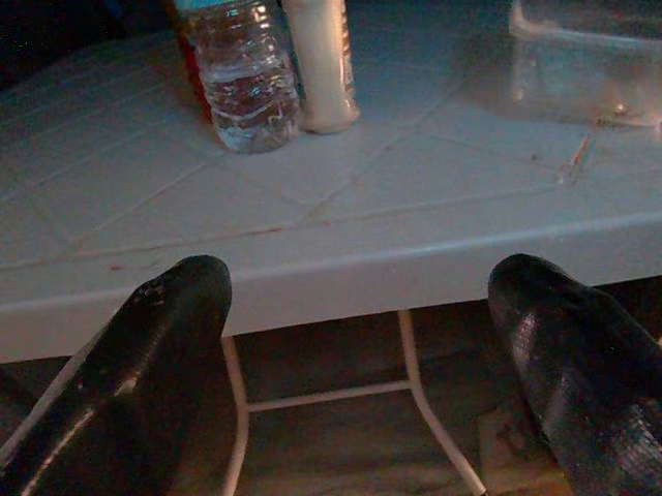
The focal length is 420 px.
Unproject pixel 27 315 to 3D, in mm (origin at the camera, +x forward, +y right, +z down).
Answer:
(193, -142, 32)

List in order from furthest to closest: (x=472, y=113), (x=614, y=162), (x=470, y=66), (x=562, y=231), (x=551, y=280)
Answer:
(x=470, y=66)
(x=472, y=113)
(x=614, y=162)
(x=562, y=231)
(x=551, y=280)

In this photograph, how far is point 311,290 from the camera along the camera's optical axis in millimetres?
185

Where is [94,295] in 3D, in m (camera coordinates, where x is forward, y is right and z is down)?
(0.191, -0.110, 0.022)

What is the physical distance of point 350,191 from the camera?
0.767ft

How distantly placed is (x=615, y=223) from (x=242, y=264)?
16.3 centimetres

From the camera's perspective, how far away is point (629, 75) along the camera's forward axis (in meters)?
0.23

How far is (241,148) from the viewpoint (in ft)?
0.95

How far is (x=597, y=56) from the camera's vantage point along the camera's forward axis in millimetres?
233

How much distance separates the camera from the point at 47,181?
30.7cm

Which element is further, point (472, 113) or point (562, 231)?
point (472, 113)

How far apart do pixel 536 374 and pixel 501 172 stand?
171 mm

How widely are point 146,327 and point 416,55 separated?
0.40 m

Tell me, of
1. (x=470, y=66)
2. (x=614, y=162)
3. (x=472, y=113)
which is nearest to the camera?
(x=614, y=162)

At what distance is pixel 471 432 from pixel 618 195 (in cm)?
75.1

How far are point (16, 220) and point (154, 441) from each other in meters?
0.27

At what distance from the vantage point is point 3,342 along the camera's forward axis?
0.655 ft

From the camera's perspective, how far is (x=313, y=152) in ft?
0.91

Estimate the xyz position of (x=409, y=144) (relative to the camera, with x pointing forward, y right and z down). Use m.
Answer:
(0.267, 0.046, -0.064)

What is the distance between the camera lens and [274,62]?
10.55 inches

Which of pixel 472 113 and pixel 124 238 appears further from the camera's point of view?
pixel 472 113

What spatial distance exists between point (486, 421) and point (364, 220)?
0.78 meters

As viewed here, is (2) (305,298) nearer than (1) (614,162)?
Yes
